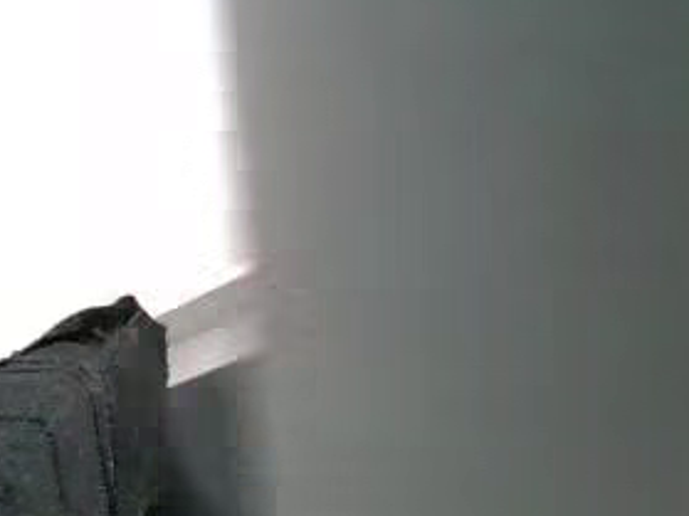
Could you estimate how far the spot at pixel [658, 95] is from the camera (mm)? It's 61 mm away.
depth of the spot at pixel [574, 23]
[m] Roughly 0.061 m from the viewpoint.
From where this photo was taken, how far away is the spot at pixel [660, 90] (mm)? Somewhere near 61 mm.
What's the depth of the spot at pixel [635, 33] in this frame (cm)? The camera is 6.0 cm from the spot at pixel [635, 33].
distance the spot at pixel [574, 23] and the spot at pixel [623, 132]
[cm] Estimated: 0.8 cm.
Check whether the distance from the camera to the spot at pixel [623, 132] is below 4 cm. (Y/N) N
